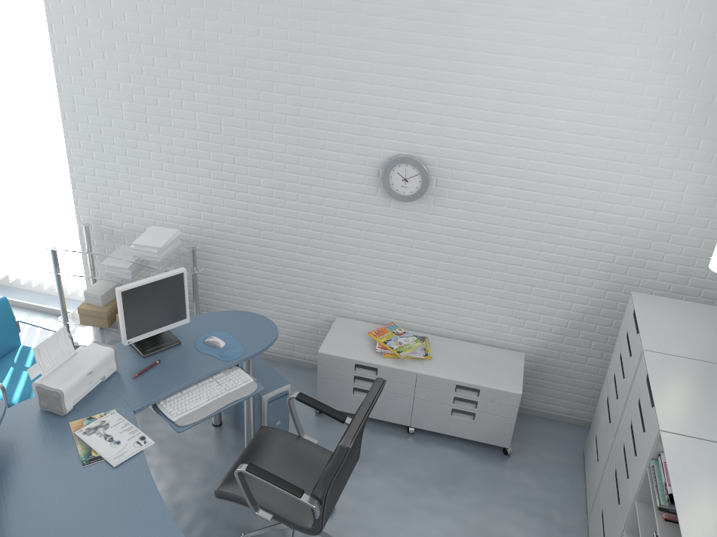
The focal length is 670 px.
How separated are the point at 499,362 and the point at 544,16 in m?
1.99

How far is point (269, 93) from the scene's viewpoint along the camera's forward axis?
390 cm

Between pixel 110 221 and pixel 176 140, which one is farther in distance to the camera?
pixel 110 221

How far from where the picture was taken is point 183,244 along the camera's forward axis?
4401 millimetres

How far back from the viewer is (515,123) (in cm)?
362

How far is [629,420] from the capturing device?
3.13 meters

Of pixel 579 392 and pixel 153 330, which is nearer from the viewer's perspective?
pixel 153 330

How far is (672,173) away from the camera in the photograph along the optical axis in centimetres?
353

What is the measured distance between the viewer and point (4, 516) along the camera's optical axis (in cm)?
255

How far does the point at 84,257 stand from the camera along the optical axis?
453 cm

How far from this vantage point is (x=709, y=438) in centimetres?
260

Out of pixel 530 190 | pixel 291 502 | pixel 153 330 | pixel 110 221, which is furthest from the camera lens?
pixel 110 221

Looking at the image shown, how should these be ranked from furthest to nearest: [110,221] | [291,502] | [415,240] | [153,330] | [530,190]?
1. [110,221]
2. [415,240]
3. [530,190]
4. [153,330]
5. [291,502]

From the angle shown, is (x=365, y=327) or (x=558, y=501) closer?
(x=558, y=501)

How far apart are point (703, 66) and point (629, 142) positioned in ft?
1.60

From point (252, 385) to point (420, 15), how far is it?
6.90 ft

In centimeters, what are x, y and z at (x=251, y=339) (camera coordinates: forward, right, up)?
(366, -58, -39)

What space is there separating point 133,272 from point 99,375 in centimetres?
122

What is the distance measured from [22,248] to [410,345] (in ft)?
10.1

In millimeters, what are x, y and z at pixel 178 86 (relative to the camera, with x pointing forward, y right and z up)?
(4026, -1079, 1093)

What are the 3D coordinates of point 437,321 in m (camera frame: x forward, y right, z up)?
(4.31, 0.51, -0.34)

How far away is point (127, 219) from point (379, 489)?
2.44 metres

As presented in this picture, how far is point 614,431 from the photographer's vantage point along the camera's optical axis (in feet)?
11.2
